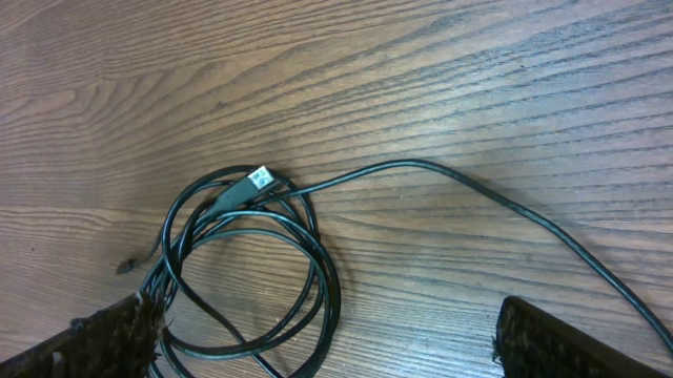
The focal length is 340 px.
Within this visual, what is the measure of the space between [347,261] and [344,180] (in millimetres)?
57

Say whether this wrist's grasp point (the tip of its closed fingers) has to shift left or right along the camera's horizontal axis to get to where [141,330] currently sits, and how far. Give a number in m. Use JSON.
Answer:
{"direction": "left", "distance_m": 0.047}

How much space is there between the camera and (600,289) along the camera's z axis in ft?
0.59

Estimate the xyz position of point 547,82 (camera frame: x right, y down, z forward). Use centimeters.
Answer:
(11.5, -5.6, 18.1)

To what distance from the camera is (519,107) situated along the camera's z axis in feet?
0.61

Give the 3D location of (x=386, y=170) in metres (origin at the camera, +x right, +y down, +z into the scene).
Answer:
(0.034, -0.011, 0.221)

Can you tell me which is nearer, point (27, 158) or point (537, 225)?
point (537, 225)

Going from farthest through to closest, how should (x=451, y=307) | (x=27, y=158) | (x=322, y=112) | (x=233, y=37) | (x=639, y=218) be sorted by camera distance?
(x=27, y=158) → (x=233, y=37) → (x=322, y=112) → (x=451, y=307) → (x=639, y=218)

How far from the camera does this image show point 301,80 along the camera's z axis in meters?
0.24

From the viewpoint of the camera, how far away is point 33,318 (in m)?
0.41

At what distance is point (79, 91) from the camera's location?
1.123 feet

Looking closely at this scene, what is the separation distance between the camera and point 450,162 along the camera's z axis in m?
0.20

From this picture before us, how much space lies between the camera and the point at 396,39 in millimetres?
211

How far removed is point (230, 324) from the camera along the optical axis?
0.28 m

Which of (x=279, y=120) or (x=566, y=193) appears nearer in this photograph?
(x=566, y=193)

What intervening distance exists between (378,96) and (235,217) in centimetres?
13.7

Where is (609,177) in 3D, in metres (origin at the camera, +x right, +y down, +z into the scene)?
(0.142, -0.005, 0.174)

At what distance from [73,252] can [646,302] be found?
486mm

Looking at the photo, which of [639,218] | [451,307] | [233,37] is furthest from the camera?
[233,37]

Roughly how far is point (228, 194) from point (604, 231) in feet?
0.75

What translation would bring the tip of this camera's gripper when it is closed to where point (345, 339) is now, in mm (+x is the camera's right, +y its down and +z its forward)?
(9, 74, 148)

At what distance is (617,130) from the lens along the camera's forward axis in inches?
6.72

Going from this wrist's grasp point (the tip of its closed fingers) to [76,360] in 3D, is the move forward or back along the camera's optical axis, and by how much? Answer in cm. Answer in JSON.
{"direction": "back", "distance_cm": 3.2}

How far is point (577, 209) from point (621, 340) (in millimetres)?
72

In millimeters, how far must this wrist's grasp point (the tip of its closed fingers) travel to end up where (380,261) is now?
137

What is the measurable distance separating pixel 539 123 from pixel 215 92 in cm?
22.8
